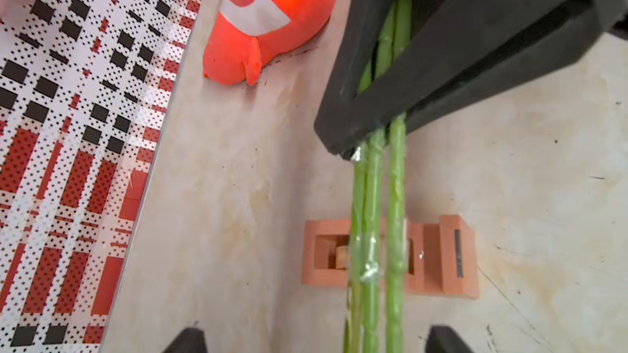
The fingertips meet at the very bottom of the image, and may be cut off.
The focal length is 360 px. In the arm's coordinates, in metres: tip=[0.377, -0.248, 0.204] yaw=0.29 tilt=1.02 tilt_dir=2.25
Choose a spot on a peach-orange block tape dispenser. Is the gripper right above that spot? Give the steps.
Peach-orange block tape dispenser: pixel (442, 257)
Where the gripper would land: (468, 330)
Error right in the image ~ 0.003 m
Error up in the image ~ 0.038 m
Image right, in the arm's axes = (cos(yaw), sin(yaw)) = (cos(0.29), sin(0.29)) = (0.958, 0.286)
Image up, in the arm's axes = (-sin(yaw), cos(yaw)) = (-0.286, 0.958)
Move = error right * image right + error up * image up = 0.003 * (0.958, 0.286) + 0.038 * (-0.286, 0.958) = (-0.008, 0.037) m
Goal = tip + move = (0.377, -0.248) + (-0.008, 0.037) = (0.369, -0.211) m
Length of the move = sqrt((-0.008)**2 + 0.037**2) = 0.038 m
Lined up (within 0.02 m)? 0.038 >= 0.02, so no
